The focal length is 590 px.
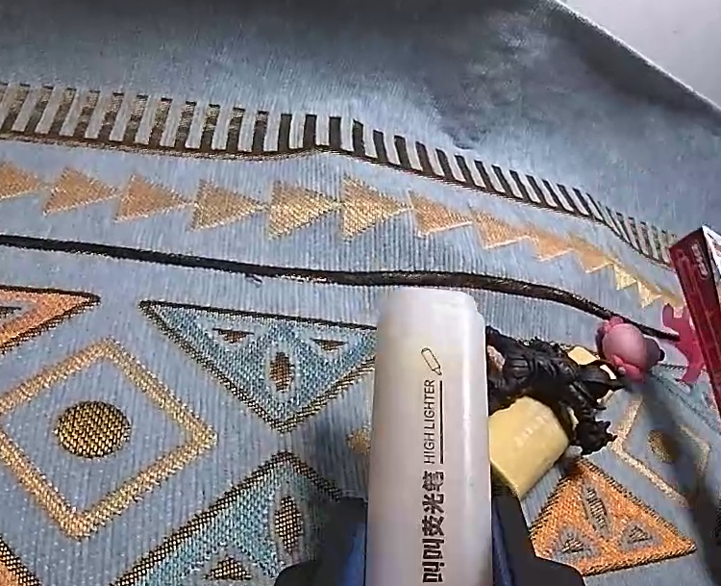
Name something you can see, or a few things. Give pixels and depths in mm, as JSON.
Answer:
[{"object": "highlighter", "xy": [429, 548], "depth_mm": 98}]

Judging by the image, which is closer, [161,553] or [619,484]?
[161,553]

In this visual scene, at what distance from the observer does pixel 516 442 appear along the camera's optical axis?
160mm

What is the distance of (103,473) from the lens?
4.88 inches

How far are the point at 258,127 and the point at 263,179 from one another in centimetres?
3.2

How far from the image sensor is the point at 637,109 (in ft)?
0.986

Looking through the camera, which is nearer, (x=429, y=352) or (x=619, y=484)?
(x=429, y=352)

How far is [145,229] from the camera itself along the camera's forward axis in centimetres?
18.7

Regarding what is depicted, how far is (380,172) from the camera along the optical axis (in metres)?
0.229

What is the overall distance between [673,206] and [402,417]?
1.008 feet

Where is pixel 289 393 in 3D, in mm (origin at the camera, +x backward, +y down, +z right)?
(-161, 27, -20)

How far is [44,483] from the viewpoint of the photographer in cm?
11.6

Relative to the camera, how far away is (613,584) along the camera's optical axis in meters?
0.148

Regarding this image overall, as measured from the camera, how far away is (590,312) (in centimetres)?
23.0

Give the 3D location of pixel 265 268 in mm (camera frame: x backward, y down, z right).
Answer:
(-192, -8, -31)

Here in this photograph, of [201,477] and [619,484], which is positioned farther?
[619,484]

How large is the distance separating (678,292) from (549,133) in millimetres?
118

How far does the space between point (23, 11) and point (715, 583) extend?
34.0cm
